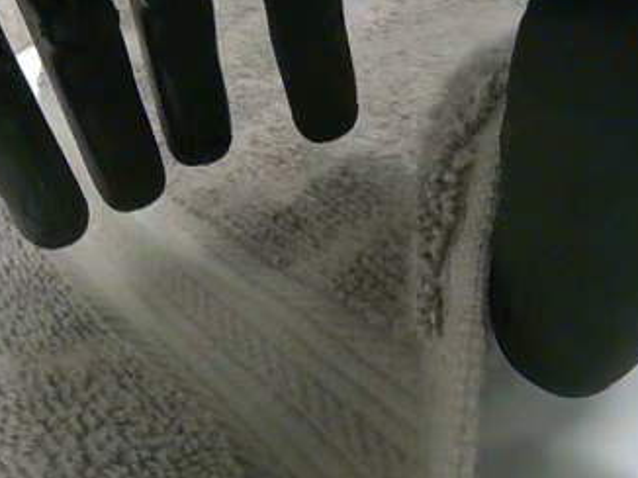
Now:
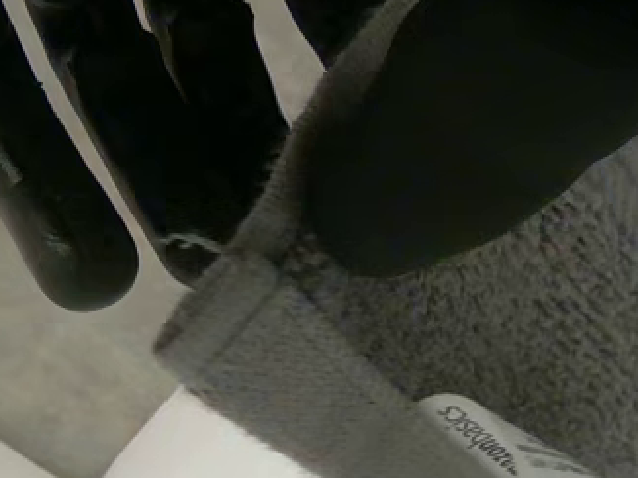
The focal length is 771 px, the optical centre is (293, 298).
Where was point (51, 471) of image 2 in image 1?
out of view
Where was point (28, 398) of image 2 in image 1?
out of view
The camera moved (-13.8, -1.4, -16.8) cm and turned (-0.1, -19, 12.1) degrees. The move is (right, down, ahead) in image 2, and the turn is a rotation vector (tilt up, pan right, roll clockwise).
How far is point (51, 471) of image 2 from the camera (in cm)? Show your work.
In image 1: out of view, so can't triangulate
Estimated depth ≈ 81.2 cm
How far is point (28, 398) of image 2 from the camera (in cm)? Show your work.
In image 1: out of view, so can't triangulate
Estimated depth ≈ 78.9 cm
